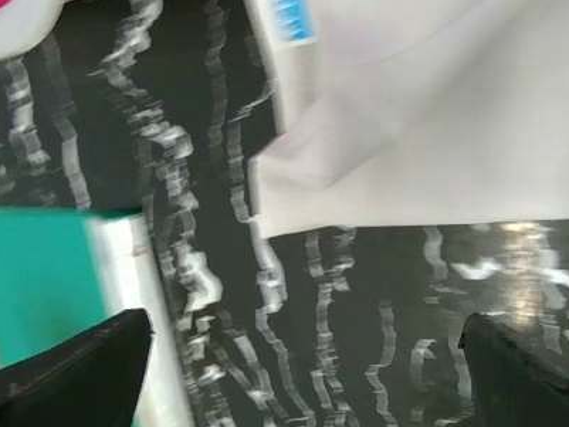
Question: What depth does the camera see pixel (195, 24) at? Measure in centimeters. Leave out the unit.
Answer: 26.7

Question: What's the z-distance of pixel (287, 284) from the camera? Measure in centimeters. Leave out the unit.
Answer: 27.8

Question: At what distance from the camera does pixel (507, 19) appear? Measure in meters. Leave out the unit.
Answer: 0.164

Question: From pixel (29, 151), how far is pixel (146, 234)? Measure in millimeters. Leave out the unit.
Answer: 119

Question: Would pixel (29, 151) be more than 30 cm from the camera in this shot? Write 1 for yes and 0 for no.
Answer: 1

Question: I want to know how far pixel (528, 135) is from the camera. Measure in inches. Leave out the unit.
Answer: 7.5

